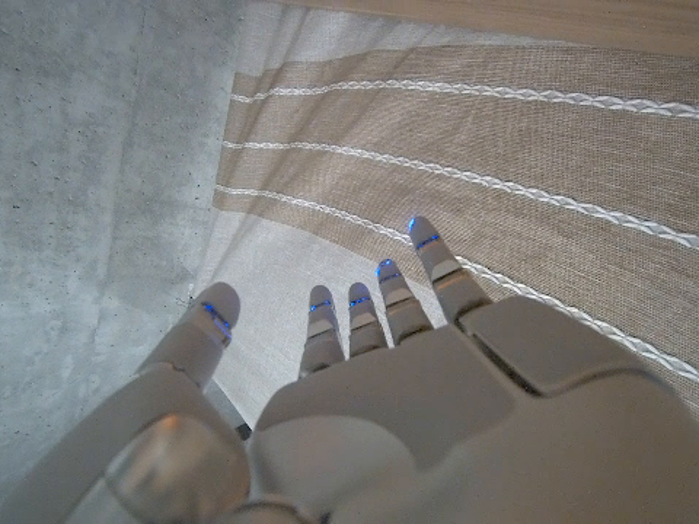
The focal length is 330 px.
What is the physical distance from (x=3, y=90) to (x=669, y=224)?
94.5cm

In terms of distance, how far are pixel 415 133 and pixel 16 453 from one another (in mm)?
1117

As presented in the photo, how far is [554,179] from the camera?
377mm

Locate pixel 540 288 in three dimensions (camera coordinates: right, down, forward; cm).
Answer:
(22.6, 2.9, 37.9)

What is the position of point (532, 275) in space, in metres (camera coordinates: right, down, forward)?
(0.219, 0.016, 0.386)

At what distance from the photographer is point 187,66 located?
2.384 feet

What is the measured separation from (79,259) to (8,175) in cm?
18.8

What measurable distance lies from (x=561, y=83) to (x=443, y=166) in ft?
0.515

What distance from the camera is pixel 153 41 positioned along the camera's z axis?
26.55 inches

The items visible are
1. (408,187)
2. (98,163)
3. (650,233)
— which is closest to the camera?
(650,233)

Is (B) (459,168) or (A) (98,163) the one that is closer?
(B) (459,168)

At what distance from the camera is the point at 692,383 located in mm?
296

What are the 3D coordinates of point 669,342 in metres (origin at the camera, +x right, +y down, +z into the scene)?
(0.309, 0.072, 0.308)

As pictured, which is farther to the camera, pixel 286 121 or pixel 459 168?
pixel 286 121

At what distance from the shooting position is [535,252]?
38.5 cm

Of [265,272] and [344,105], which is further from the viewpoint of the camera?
[265,272]

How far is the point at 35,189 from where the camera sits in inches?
24.88

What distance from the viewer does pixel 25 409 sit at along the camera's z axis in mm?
764

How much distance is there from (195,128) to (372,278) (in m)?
0.562

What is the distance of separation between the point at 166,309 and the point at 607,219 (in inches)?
38.12

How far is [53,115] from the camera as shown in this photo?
24.07 inches

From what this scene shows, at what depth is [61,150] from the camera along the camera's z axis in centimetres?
63.7

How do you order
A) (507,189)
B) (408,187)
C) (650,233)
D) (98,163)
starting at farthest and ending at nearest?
(98,163)
(408,187)
(507,189)
(650,233)
